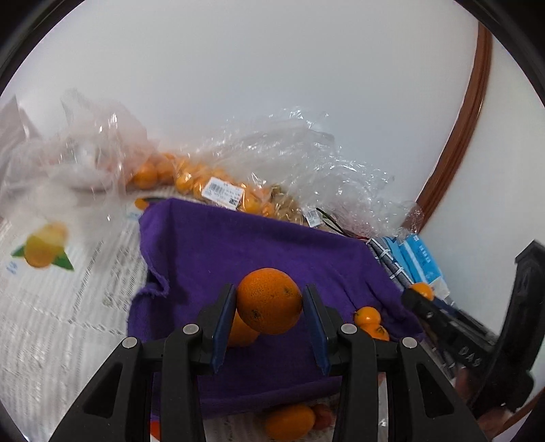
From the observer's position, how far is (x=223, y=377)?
127 mm

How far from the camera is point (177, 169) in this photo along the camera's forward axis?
0.299m

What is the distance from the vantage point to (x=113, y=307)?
0.129 metres

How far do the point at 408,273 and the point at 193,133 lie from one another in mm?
505

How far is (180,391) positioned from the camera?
4.6 cm

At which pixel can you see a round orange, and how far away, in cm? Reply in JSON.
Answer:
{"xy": [269, 300], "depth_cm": 10.8}

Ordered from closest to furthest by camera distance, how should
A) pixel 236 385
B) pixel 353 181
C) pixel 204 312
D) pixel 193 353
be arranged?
pixel 193 353
pixel 204 312
pixel 236 385
pixel 353 181

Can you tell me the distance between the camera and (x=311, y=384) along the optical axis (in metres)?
0.117

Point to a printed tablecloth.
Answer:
(51, 306)

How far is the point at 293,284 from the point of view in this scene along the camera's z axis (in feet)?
0.393

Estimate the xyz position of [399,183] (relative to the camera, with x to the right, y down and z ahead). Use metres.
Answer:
(0.396, -0.159, 0.532)

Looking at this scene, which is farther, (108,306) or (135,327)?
(108,306)

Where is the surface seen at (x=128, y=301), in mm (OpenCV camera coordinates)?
(-118, 55, 141)

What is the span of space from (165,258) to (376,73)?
1.751 feet

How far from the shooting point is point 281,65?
290 mm

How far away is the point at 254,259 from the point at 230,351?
122 millimetres

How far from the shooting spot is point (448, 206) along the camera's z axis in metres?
0.514

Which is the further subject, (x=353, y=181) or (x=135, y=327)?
(x=353, y=181)

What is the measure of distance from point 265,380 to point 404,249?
1.461ft

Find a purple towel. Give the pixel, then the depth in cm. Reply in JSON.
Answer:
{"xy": [259, 245], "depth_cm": 27.2}
